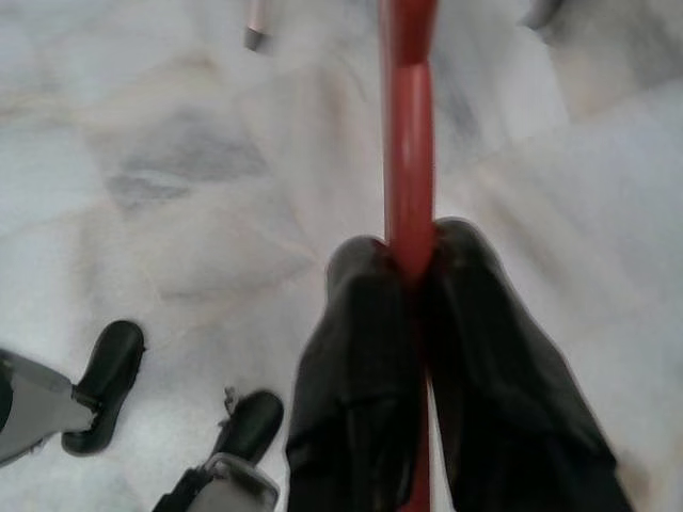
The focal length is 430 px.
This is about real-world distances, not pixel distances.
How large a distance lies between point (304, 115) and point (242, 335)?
1.168 feet

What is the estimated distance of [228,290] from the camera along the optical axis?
2.054 feet

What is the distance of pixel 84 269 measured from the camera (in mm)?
620

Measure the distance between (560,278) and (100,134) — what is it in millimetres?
760

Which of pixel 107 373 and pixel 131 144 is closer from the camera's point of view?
pixel 107 373

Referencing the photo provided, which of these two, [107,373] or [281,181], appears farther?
[281,181]

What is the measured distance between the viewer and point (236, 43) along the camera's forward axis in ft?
2.281

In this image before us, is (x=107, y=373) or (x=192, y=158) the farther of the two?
(x=192, y=158)

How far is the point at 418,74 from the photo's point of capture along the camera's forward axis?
0.073 metres

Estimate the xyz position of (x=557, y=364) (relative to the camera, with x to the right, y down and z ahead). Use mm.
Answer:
(34, 19, 67)

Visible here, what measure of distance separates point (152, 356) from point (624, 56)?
959 mm

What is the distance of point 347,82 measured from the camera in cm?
69.2

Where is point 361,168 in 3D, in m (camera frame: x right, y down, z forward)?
(0.028, -0.126, 0.671)

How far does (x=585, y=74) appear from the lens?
75.1cm

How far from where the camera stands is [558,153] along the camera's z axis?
0.701m

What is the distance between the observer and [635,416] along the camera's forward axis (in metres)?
0.642

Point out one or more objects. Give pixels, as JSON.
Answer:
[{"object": "red hanger", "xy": [409, 128]}]

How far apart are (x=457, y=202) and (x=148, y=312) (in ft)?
1.628
